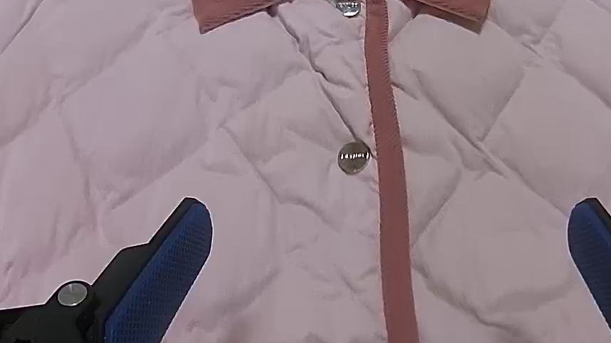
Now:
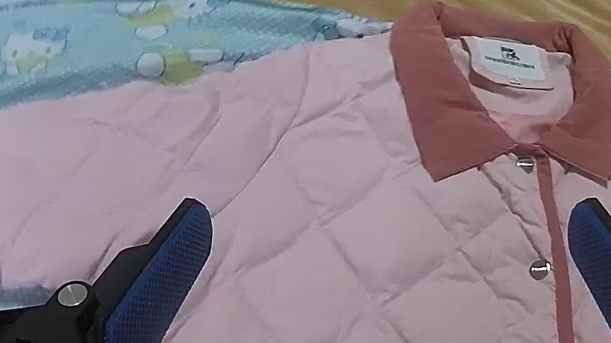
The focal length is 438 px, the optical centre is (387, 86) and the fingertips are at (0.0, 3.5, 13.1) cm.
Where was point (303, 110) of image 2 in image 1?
out of view
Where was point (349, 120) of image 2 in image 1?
out of view
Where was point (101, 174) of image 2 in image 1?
out of view
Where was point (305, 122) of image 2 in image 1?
out of view
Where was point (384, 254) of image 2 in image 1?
[118, 137]
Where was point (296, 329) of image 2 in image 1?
[12, 235]
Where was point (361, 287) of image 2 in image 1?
[89, 182]
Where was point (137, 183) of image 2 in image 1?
out of view
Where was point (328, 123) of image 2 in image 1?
out of view
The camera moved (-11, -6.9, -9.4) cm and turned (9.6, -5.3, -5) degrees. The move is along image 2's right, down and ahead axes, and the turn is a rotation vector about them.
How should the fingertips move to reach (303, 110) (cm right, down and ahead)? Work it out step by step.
Match in image 1: out of view, so can't triangulate
Estimated depth ≈ 33.7 cm
Right of the camera = (x − centre x) × depth ÷ focal length = (303 − 387) × 33.7 ÷ 438 = -6.5 cm
Down from the camera = (y − centre y) × depth ÷ focal length = (110 − 86) × 33.7 ÷ 438 = 1.8 cm
Offset = (right, down, depth) − fingertips = (-6.5, 1.8, 33.7) − (0.0, 3.5, 13.1) = (-6.5, -1.7, 20.6) cm
Between the fingers? no
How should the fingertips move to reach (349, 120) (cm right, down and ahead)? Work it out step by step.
Match in image 1: out of view, so can't triangulate
Estimated depth ≈ 33.9 cm
Right of the camera = (x − centre x) × depth ÷ focal length = (349 − 387) × 33.9 ÷ 438 = -2.9 cm
Down from the camera = (y − centre y) × depth ÷ focal length = (120 − 86) × 33.9 ÷ 438 = 2.6 cm
Offset = (right, down, depth) − fingertips = (-2.9, 2.6, 33.9) − (0.0, 3.5, 13.1) = (-2.9, -0.9, 20.8) cm
Between the fingers? no
